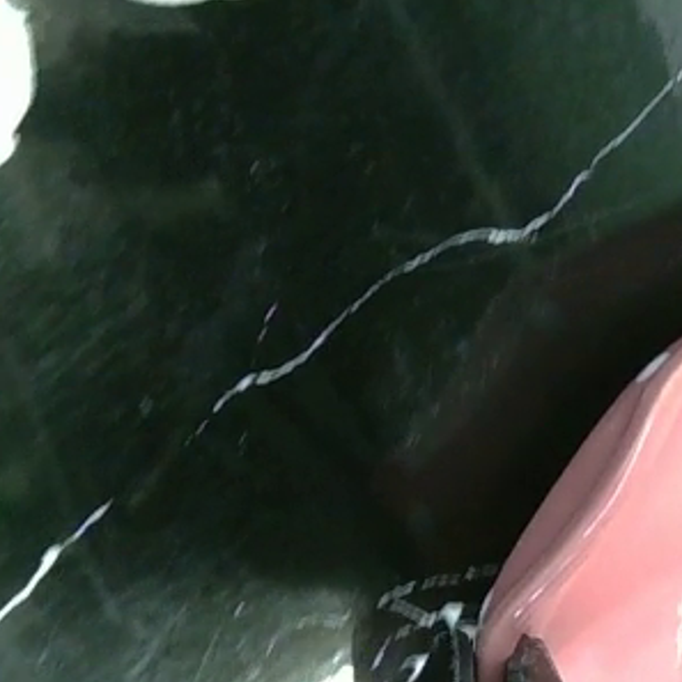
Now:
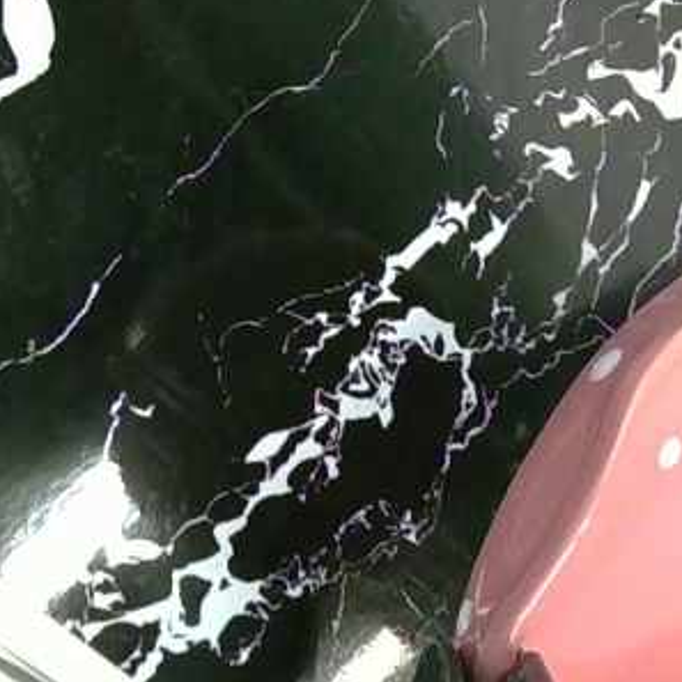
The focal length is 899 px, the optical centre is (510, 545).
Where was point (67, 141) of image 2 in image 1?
[32, 299]
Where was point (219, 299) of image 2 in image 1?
[279, 582]
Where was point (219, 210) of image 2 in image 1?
[308, 437]
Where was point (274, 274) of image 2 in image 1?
[386, 545]
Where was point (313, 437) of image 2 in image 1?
out of view
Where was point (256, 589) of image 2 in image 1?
out of view
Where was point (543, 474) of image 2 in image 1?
moved
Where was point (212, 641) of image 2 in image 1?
out of view
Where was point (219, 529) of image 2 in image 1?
out of view
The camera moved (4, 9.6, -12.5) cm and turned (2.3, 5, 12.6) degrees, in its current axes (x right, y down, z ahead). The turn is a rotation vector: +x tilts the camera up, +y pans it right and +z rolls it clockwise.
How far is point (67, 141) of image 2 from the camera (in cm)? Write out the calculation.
Same point in image 1: (32, 299)
Lens distortion: small
Without the rotation = (32, 299) rotated by (-2.3, -5, -12.6) degrees = (-110, 448)
Parallax in y = 448 − 141 = 307 px
Pixels from centre = 448 − 545 = -97 px
Depth = (focal length × move down − pixels from centre × move ahead) ÷ parallax = (899 × 9.6 − (-97) × (-12.5)) ÷ 307 = (8630.4 − 1212.5) ÷ 307 = 7417.9 ÷ 307 = 24.2 cm
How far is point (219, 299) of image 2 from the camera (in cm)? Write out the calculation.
Same point in image 1: (279, 582)
Lens distortion: small
Without the rotation = (279, 582) rotated by (-2.3, -5, -12.6) degrees = (211, 679)
Parallax in y = 679 − 299 = 380 px
Pixels from centre = 679 − 545 = 134 px
Depth = (focal length × move down − pixels from centre × move ahead) ÷ parallax = (899 × 9.6 − 134 × (-12.5)) ÷ 380 = (8630.4 − (-1675)) ÷ 380 = 10305.4 ÷ 380 = 27.1 cm
